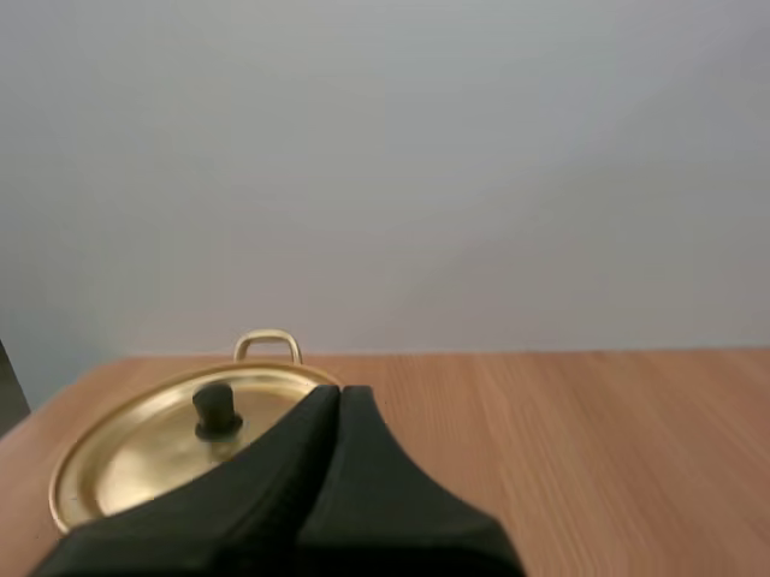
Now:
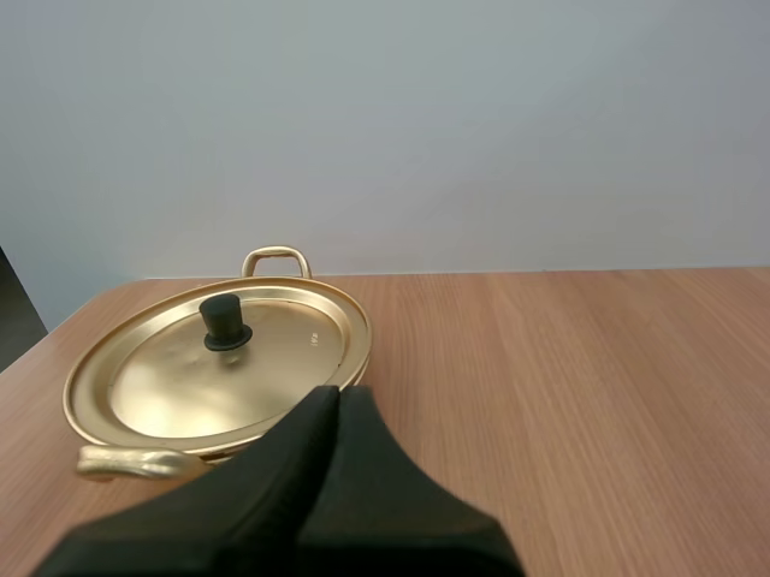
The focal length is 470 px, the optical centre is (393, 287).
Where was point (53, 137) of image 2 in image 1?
[59, 221]
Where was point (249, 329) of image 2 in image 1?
[240, 419]
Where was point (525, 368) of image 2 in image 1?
[510, 453]
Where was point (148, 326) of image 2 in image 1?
[140, 412]
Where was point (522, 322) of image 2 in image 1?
[507, 404]
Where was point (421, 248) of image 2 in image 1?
[409, 328]
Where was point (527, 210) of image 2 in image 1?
[510, 294]
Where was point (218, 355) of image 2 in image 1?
[208, 445]
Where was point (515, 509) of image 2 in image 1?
out of view
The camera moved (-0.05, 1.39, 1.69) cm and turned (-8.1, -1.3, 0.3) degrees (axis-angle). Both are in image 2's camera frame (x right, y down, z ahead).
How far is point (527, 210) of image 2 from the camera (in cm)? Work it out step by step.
Match in image 1: (510, 294)
Lens distortion: small
Corrected for the turn = (510, 294) rotated by (8.1, 1.3, -0.3) degrees = (522, 226)
Parallax in y = 226 - 210 = 16 px
Pixels from centre = 226 - 287 = -61 px
Depth = (focal length * move down - pixels from centre * move ahead) / parallax = (470 * 1.39 - (-61) * 1.69) / 16 = (653.3 - (-103.09)) / 16 = 756.39 / 16 = 47.3 cm
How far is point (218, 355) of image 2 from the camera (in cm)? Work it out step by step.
Match in image 1: (208, 445)
Lens distortion: small
Corrected for the turn = (208, 445) rotated by (8.1, 1.3, -0.3) degrees = (227, 374)
Parallax in y = 374 - 355 = 19 px
Pixels from centre = 374 - 287 = 87 px
Depth = (focal length * move down - pixels from centre * move ahead) / parallax = (470 * 1.39 - 87 * 1.69) / 19 = (653.3 - 147.03) / 19 = 506.27 / 19 = 26.6 cm
